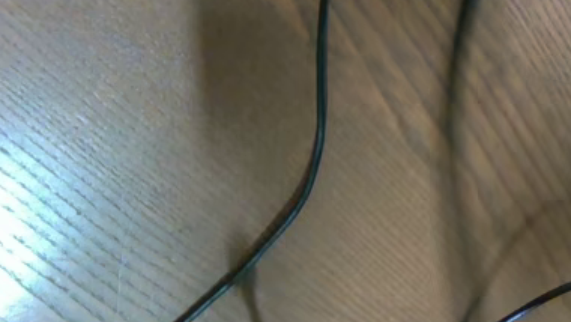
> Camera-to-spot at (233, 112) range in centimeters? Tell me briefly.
Estimated at 24 cm.
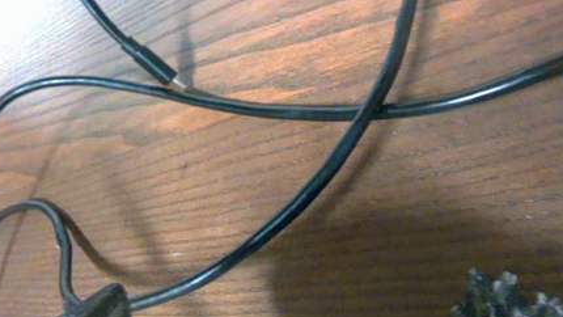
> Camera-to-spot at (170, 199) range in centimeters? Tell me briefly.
Estimated at 17 cm.
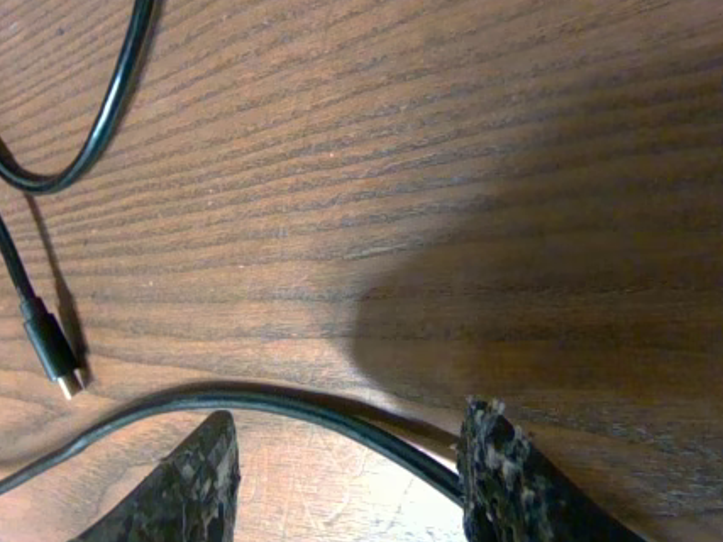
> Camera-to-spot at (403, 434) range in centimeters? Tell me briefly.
Estimated at 11 cm.
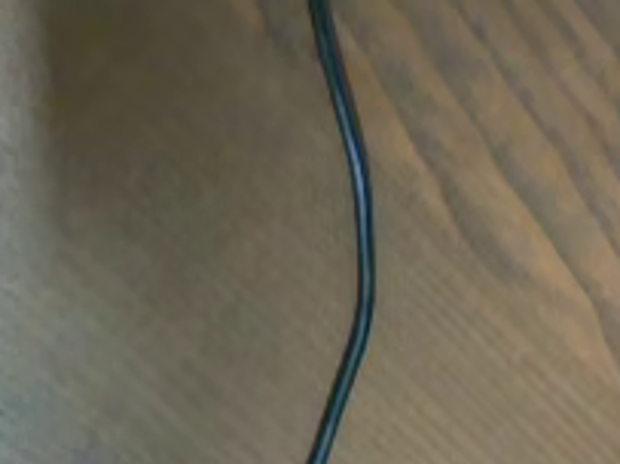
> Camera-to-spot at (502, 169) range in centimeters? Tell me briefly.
Estimated at 28 cm.
